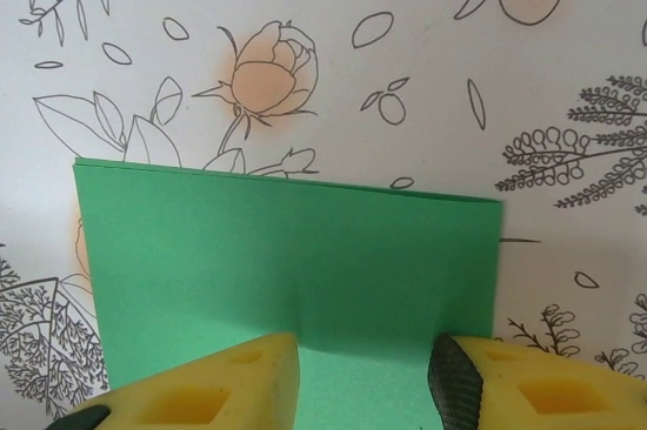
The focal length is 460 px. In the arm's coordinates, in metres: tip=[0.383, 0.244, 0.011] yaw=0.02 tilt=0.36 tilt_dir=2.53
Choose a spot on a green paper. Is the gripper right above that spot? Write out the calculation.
Green paper: pixel (208, 261)
Where the gripper would land: (377, 348)
Error right in the picture ≈ -0.039 m
Error up in the picture ≈ 0.015 m
Picture right, in the arm's axes = (cos(yaw), sin(yaw)) = (cos(0.02), sin(0.02)) = (1.000, 0.020)
Picture up, in the arm's axes = (-sin(yaw), cos(yaw)) = (-0.020, 1.000)
Move = error right × picture right + error up × picture up = -0.039 × (1.000, 0.020) + 0.015 × (-0.020, 1.000) = (-0.039, 0.014) m
Goal = tip + move = (0.383, 0.244) + (-0.039, 0.014) = (0.344, 0.258) m
Distance to move = √((-0.039)² + 0.014²) = 0.041 m
Lined up (within 0.02 m)? 0.041 ≥ 0.02, so no
